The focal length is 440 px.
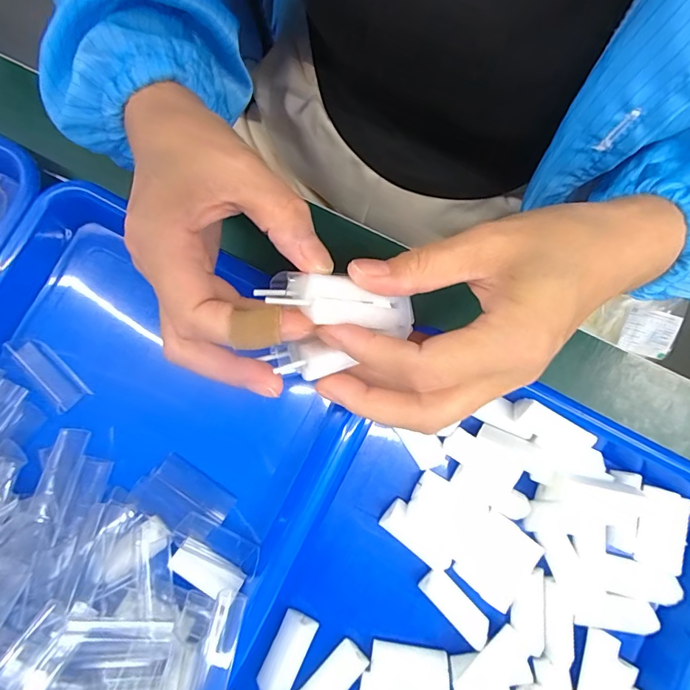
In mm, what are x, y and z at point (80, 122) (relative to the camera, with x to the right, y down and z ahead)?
(-133, -112, 213)

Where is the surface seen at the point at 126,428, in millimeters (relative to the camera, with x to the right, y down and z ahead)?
(-142, 53, 284)

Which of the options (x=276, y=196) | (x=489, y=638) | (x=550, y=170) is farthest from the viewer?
(x=489, y=638)

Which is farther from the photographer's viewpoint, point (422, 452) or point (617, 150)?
point (422, 452)

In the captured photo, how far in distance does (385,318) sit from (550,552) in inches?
7.44

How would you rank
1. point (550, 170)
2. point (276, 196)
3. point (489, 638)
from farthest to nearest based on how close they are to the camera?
point (489, 638) → point (550, 170) → point (276, 196)

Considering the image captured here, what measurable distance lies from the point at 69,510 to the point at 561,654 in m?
0.308

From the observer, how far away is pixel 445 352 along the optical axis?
6.57 inches

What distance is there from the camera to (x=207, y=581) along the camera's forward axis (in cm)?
27.2

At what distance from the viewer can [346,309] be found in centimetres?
19.3

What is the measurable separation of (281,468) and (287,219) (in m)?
0.173

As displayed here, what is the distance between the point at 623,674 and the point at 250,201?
344mm

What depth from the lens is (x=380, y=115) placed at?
28.5cm

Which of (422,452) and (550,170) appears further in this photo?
(422,452)

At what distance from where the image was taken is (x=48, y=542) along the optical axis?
25.0 cm

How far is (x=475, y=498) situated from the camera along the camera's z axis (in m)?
0.284

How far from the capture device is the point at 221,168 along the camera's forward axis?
18.4 cm

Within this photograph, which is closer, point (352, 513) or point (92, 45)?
point (92, 45)

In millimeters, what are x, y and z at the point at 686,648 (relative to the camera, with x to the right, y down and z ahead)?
(201, 178, 270)

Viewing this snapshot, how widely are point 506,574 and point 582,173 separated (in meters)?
0.233

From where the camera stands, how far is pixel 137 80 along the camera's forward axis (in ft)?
0.664

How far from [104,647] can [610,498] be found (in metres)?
0.297

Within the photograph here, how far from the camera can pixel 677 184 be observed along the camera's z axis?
0.203 m
